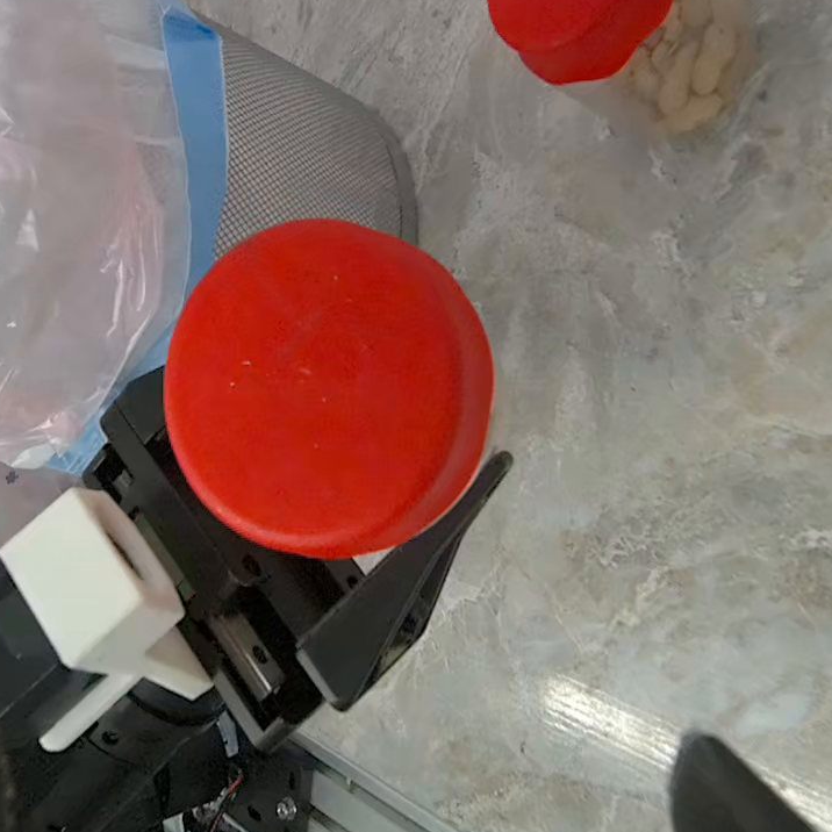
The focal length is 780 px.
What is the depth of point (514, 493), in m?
0.45
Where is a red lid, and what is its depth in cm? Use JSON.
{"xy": [330, 374], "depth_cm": 15.3}
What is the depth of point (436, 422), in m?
0.15
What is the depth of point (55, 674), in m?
0.17
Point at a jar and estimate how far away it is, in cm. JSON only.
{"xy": [609, 6], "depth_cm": 29.2}
